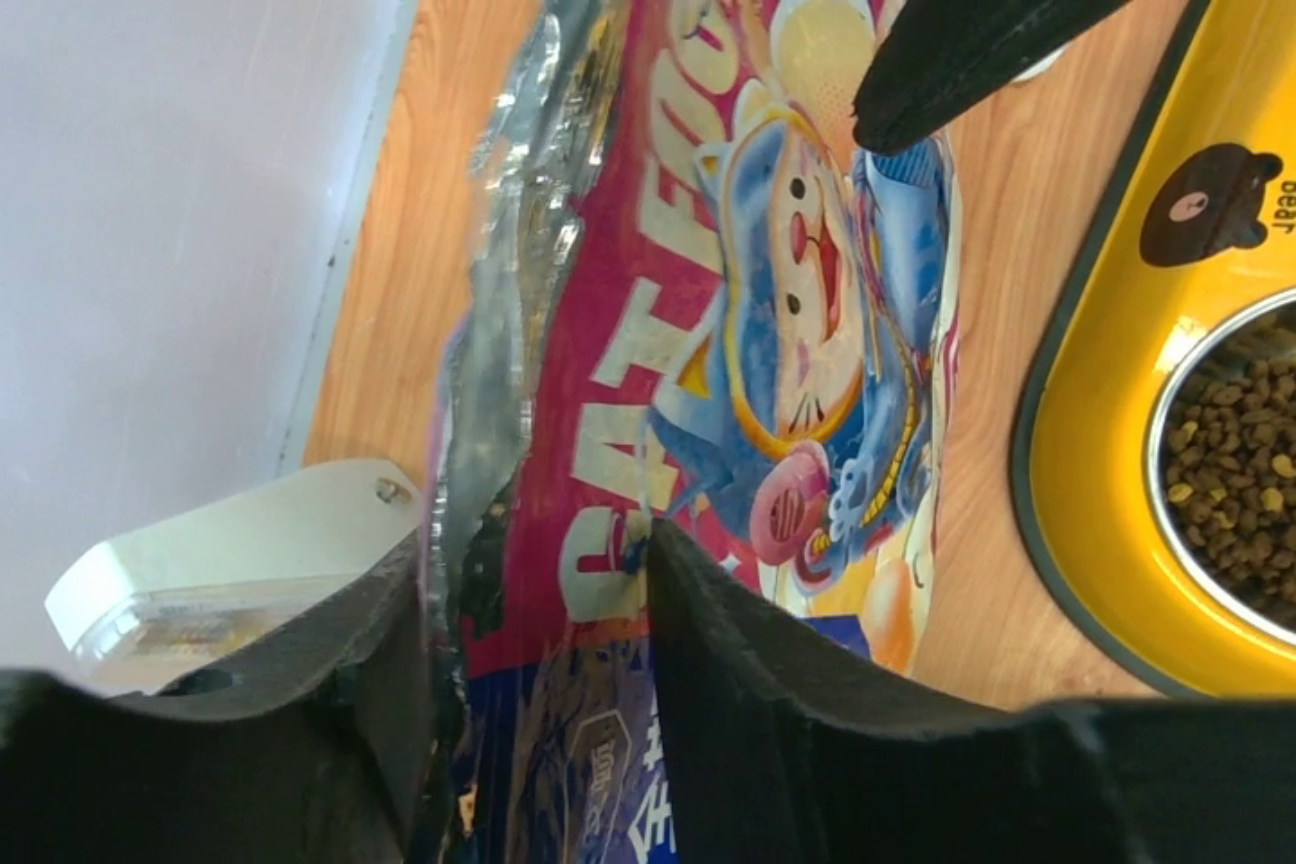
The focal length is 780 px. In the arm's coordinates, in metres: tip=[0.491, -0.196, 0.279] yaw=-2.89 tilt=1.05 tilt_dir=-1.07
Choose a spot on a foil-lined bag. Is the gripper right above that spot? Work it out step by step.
Foil-lined bag: at (699, 369)
Spot straight below the gripper: (760, 530)
Error right in the image ≈ 0.028 m (as if seen from straight overhead; perspective puts the point's pixel left of the landing spot)
Error up in the image ≈ 0.030 m
Image right, in the arm's axes = (cos(yaw), sin(yaw)) = (cos(-2.89), sin(-2.89)) = (-0.969, -0.249)
Image up, in the arm's axes = (-sin(yaw), cos(yaw)) = (0.249, -0.969)
Move = error right × image right + error up × image up = 0.028 × (-0.969, -0.249) + 0.030 × (0.249, -0.969) = (-0.020, -0.036) m
Target = tip + move = (0.491, -0.196) + (-0.020, -0.036) = (0.471, -0.232) m
Length of the move = √((-0.020)² + (-0.036)²) = 0.041 m
Lined up (within 0.02 m)? 0.041 ≥ 0.02, so no
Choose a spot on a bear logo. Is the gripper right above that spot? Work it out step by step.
Bear logo: at (1203, 224)
Spot straight below the gripper: (760, 530)
Error right in the image ≈ 0.177 m
Error up in the image ≈ 0.120 m
Image right, in the arm's axes = (cos(yaw), sin(yaw)) = (cos(-2.89), sin(-2.89)) = (-0.969, -0.249)
Image up, in the arm's axes = (-sin(yaw), cos(yaw)) = (0.249, -0.969)
Move = error right × image right + error up × image up = 0.177 × (-0.969, -0.249) + 0.120 × (0.249, -0.969) = (-0.142, -0.160) m
Target = tip + move = (0.491, -0.196) + (-0.142, -0.160) = (0.349, -0.356) m
Length of the move = √((-0.142)² + (-0.160)²) = 0.214 m
Lined up (within 0.02 m)? 0.214 ≥ 0.02, so no
